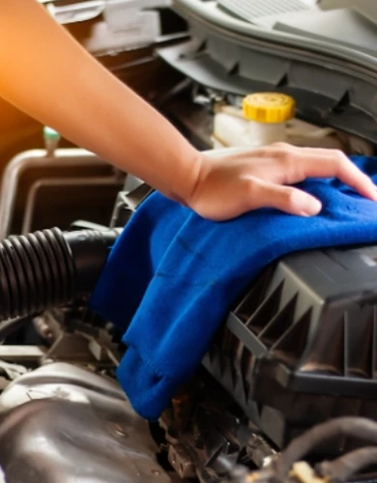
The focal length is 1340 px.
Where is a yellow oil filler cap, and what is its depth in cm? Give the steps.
Position in the image: (269, 107)
Edges: (243, 106), (295, 108)
Size in pixels = √((295 - 243)² + (108 - 106)²) = 52 px
Actual size ≈ 6.0 cm
Distance = focal length × actual size / size in pixels = 1340 × 6.0 / 52 = 154.6 cm
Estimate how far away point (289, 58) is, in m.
1.612
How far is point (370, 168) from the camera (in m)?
1.454
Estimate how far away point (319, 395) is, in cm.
121.0
